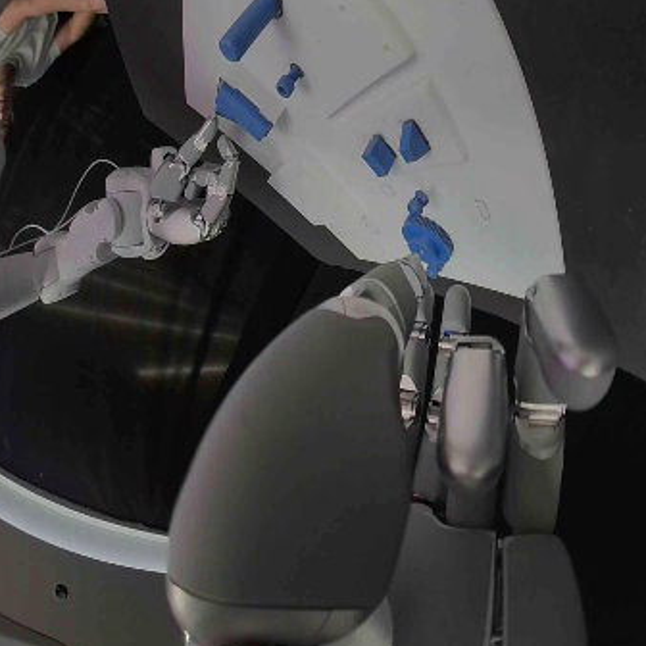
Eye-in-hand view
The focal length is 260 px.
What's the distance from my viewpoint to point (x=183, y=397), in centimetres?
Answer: 110.0 cm
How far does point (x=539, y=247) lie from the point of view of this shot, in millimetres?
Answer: 159 mm
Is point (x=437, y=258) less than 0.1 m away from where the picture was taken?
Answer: no
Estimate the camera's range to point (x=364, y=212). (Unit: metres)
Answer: 0.321 m
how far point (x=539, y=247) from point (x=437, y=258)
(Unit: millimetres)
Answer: 111 mm
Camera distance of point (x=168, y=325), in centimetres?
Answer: 98.7 cm
